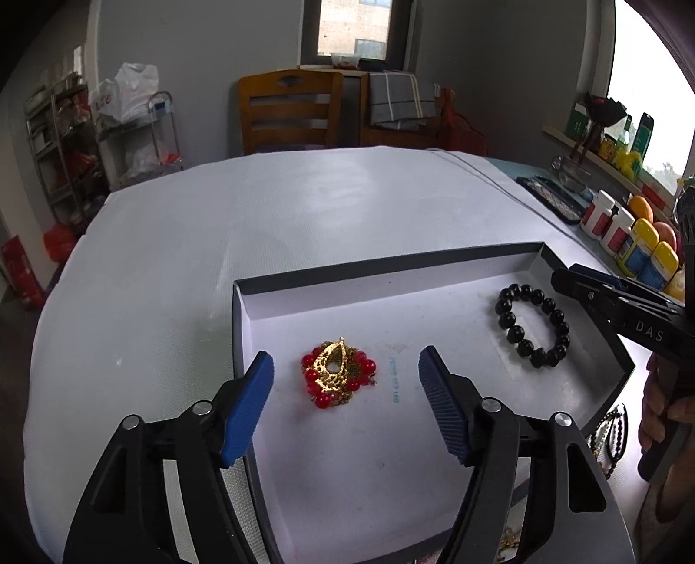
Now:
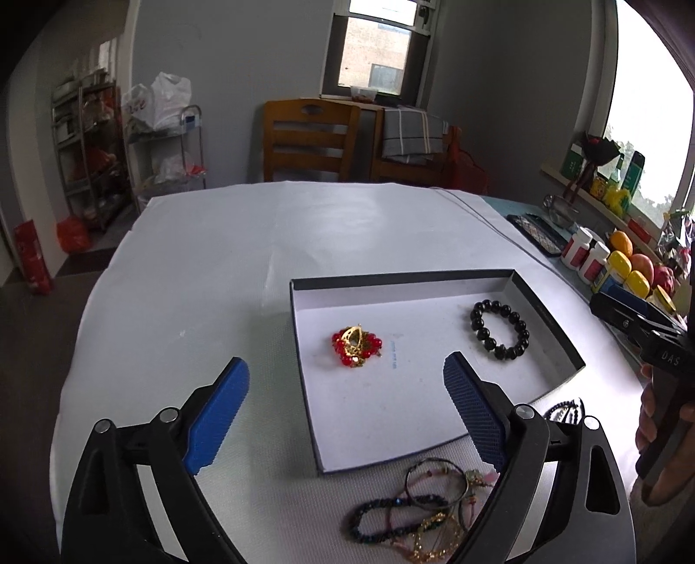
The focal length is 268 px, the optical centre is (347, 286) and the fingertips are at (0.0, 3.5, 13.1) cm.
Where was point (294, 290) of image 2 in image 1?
[242, 294]
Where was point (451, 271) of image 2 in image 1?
[462, 249]
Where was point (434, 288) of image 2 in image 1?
[444, 273]
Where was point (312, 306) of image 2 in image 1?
[275, 313]
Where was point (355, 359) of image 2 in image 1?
[335, 394]
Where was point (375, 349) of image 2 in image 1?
[365, 377]
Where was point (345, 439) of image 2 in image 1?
[325, 518]
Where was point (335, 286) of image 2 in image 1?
[303, 283]
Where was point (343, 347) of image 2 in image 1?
[316, 379]
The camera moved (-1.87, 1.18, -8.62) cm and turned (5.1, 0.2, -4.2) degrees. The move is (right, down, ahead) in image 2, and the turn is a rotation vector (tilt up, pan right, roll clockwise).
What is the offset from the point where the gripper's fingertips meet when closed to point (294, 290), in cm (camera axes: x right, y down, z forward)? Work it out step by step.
Same point in image 1: (242, 294)
Lens distortion: small
With the camera's turn undone = (242, 294) rotated by (-5.1, -0.2, 4.2) degrees = (239, 310)
Shift in x = 239 - 294 = -55 px
Pixels from centre = 239 - 347 = -108 px
Depth = (focal length * move right - pixels from centre * move ahead) / shift = (268 * (-1.87) - (-108) * (-8.62)) / (-55) = (-501.16 - 930.96) / (-55) = -1432.12 / (-55) = 26.0 cm
Right of the camera = (x - centre x) * depth / focal length = (294 - 347) * 26.0 / 268 = -5.1 cm
Down from the camera = (y - centre y) * depth / focal length = (290 - 286) * 26.0 / 268 = 0.4 cm
Offset = (right, down, depth) - fingertips = (-5.1, 0.4, 26.0) - (0.0, 3.5, 13.1) = (-5.1, -3.1, 12.9) cm
Between the fingers? no
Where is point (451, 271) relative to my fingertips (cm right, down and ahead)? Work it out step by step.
Same point in image 1: (462, 249)
Lens distortion: too large to triangulate
Estimated depth ~ 28.9 cm
Right of the camera ~ 11.8 cm
Down from the camera ~ -1.7 cm
Offset = (right, down, depth) - fingertips = (11.8, -1.7, 28.9) - (0.0, 3.5, 13.1) = (11.8, -5.2, 15.8) cm
Between the fingers? no
